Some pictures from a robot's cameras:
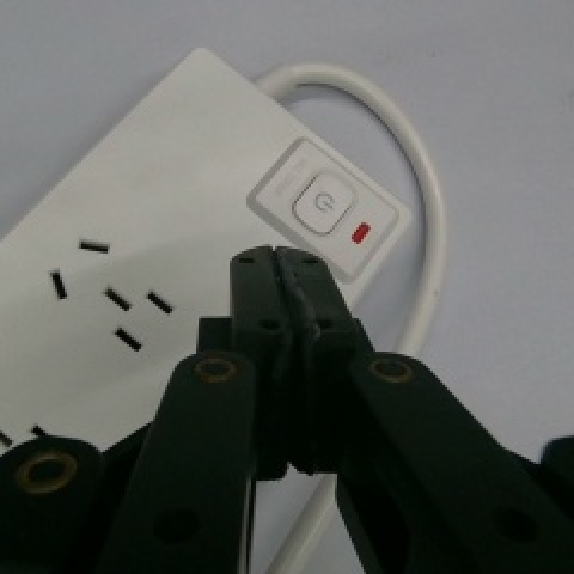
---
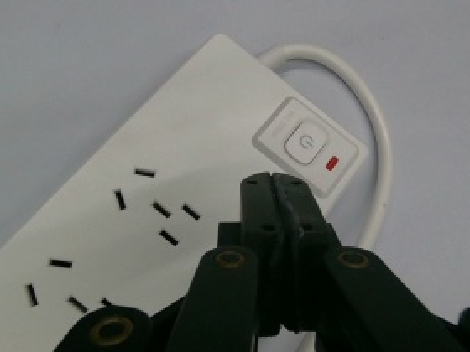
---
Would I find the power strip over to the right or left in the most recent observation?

Left

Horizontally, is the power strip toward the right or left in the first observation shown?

Left

